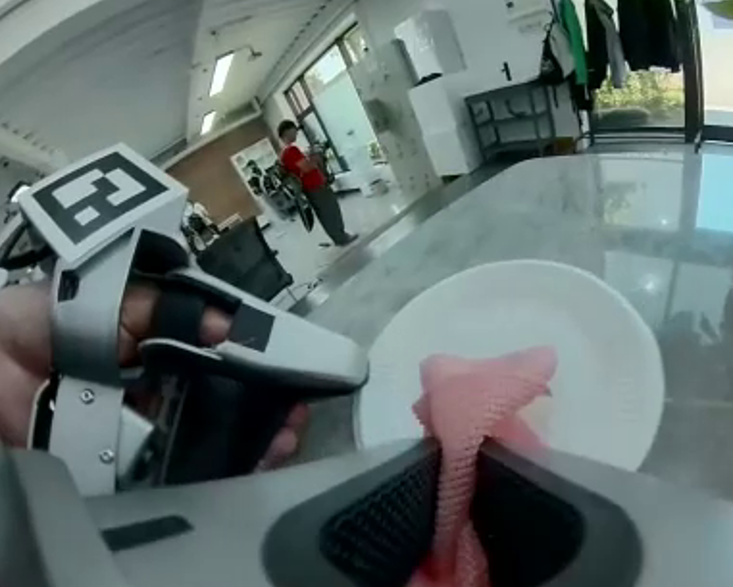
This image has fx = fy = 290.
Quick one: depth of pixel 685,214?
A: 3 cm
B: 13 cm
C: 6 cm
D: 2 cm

B: 13 cm

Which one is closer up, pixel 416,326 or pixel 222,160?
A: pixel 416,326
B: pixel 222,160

A: pixel 416,326

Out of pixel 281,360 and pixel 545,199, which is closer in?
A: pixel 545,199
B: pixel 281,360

B: pixel 281,360

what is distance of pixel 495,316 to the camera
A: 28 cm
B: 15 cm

B: 15 cm

